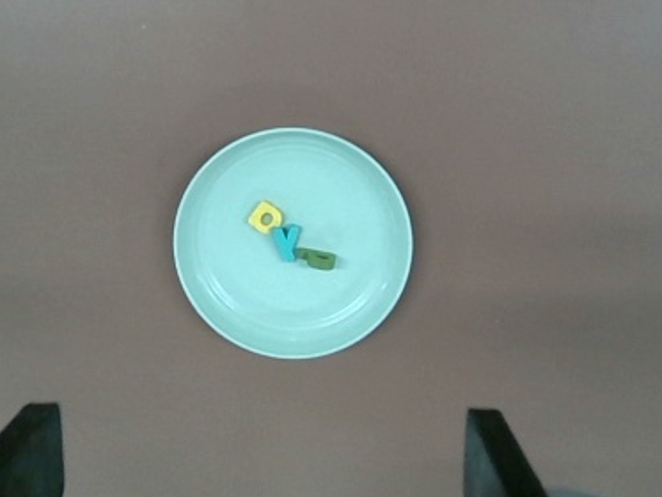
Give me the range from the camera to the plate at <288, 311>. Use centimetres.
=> 60.3 cm
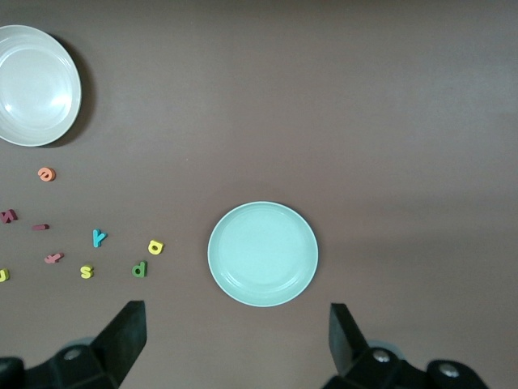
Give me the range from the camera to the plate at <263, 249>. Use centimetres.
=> 58.3 cm
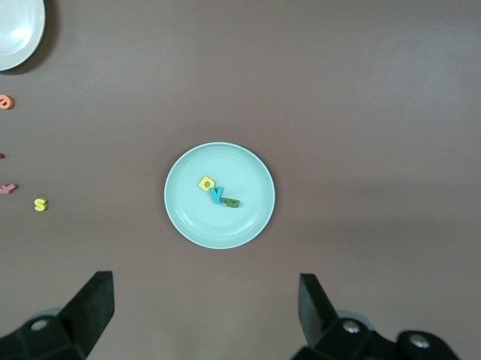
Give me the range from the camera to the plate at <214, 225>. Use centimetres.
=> 60.1 cm
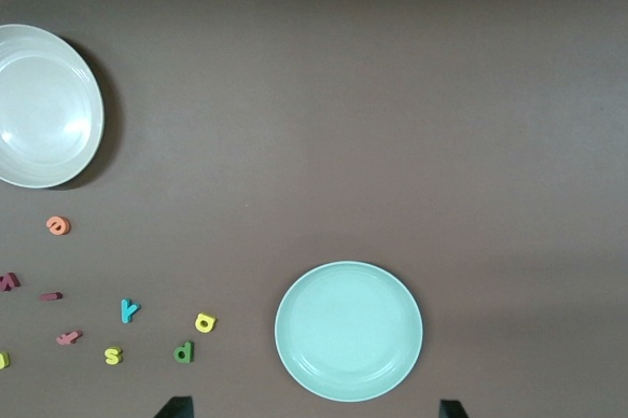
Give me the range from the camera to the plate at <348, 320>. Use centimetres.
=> 57.9 cm
